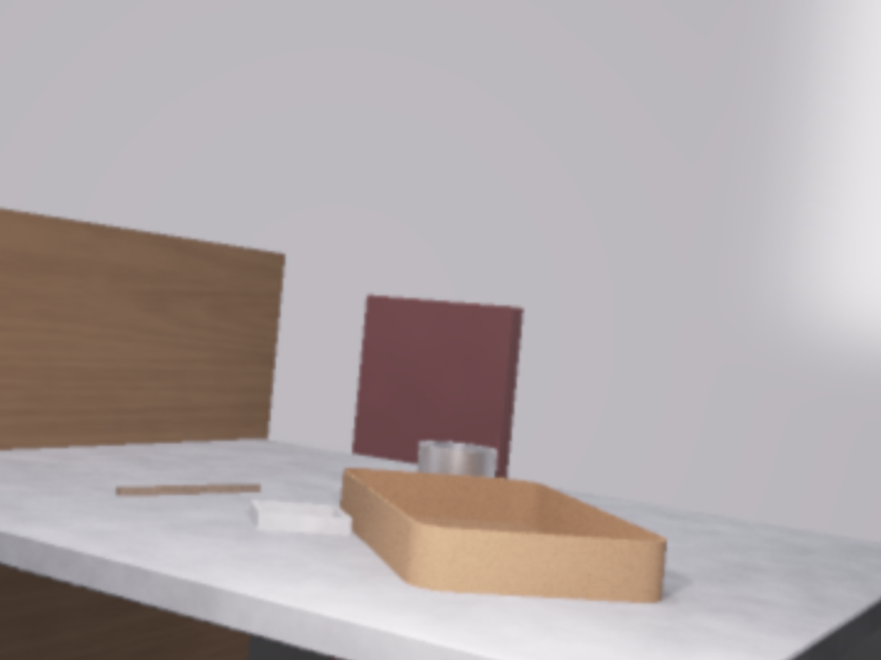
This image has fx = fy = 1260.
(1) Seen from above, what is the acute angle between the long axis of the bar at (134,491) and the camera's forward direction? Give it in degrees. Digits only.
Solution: 43
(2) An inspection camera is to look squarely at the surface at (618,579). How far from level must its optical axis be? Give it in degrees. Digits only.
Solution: 0
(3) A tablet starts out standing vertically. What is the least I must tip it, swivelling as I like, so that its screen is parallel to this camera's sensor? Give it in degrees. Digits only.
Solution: 0
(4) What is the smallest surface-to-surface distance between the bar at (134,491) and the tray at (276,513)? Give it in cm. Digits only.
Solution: 12.3
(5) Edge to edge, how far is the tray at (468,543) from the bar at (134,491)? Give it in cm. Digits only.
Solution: 14.1
